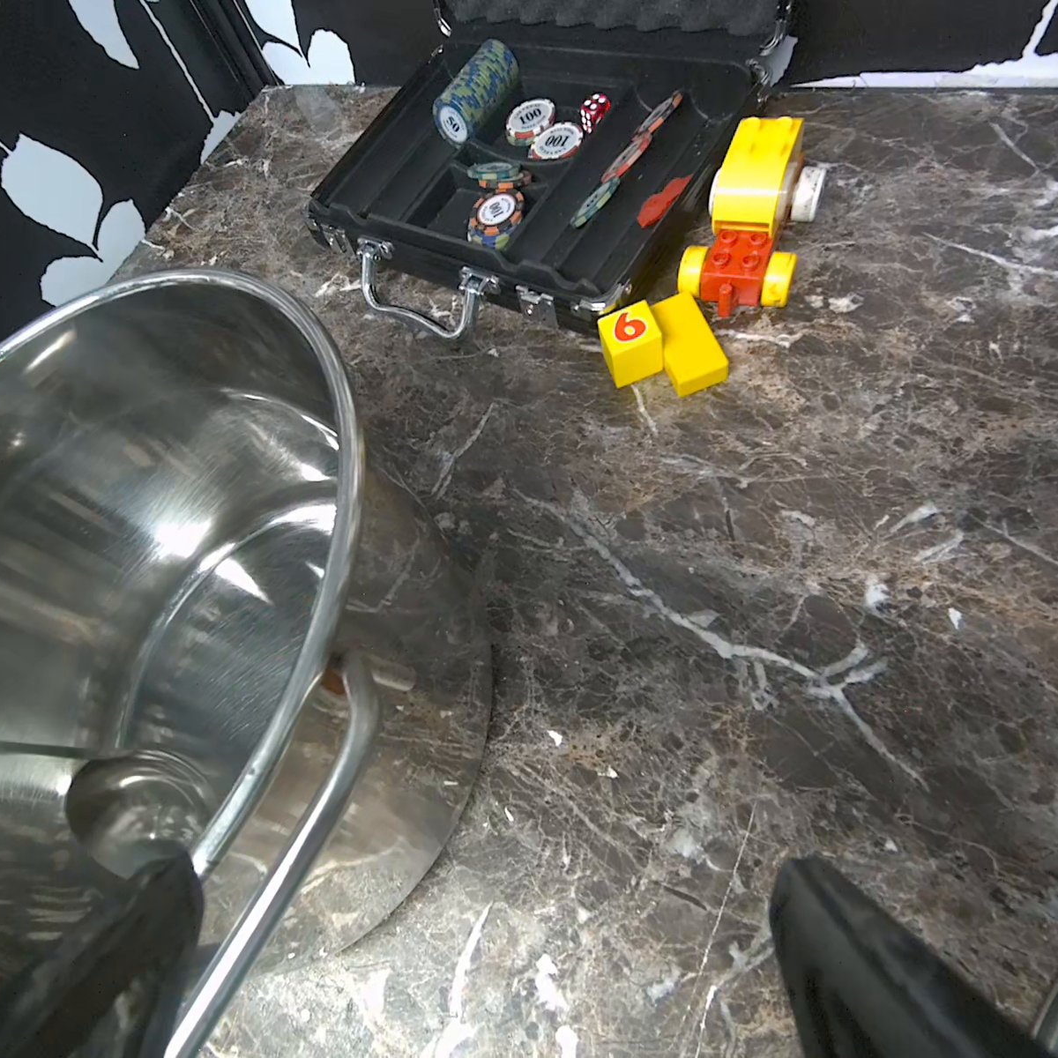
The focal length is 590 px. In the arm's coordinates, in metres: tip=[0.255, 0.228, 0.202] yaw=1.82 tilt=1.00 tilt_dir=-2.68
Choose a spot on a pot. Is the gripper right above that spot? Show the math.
Pot: at (124, 553)
Where the gripper would land: (622, 892)
Error right in the picture ~ -0.250 m
Error up in the picture ~ 0.154 m
Picture right, in the arm's axes = (cos(yaw), sin(yaw)) = (cos(1.82), sin(1.82)) = (-0.247, 0.969)
Picture up, in the arm's axes = (-sin(yaw), cos(yaw)) = (-0.969, -0.247)
Move = error right * picture right + error up * picture up = -0.250 * (-0.247, 0.969) + 0.154 * (-0.969, -0.247) = (-0.087, -0.280) m
Goal = tip + move = (0.255, 0.228) + (-0.087, -0.280) = (0.168, -0.052) m
Length of the move = sqrt((-0.087)**2 + (-0.280)**2) = 0.293 m
Lined up (within 0.02 m)? 0.293 >= 0.02, so no
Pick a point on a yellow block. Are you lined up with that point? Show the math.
Yellow block: at (694, 361)
Where the gripper would land: (622, 892)
Error right in the picture ~ 0.069 m
Error up in the picture ~ 0.246 m
Picture right, in the arm's axes = (cos(yaw), sin(yaw)) = (cos(1.82), sin(1.82)) = (-0.247, 0.969)
Picture up, in the arm's axes = (-sin(yaw), cos(yaw)) = (-0.969, -0.247)
Move = error right * picture right + error up * picture up = 0.069 * (-0.247, 0.969) + 0.246 * (-0.969, -0.247) = (-0.255, 0.006) m
Goal = tip + move = (0.255, 0.228) + (-0.255, 0.006) = (0.000, 0.234) m
Length of the move = sqrt((-0.255)**2 + 0.006**2) = 0.255 m
Lined up (within 0.02 m)? 0.255 >= 0.02, so no
